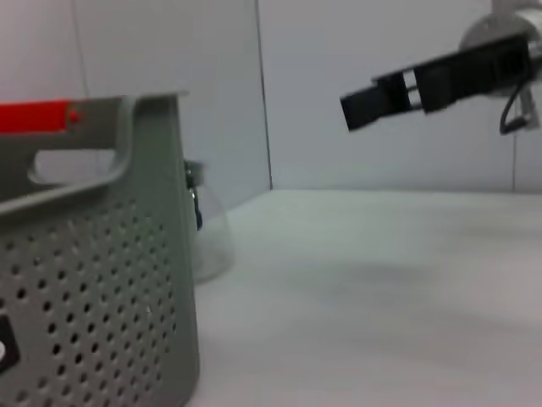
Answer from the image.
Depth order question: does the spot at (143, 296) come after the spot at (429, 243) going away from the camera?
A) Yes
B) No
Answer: B)
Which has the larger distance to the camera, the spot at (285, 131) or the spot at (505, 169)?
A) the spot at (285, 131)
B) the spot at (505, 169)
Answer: A)
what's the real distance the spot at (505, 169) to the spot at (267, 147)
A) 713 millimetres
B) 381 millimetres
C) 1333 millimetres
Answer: B)
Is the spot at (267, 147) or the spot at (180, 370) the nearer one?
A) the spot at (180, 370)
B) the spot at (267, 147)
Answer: A)
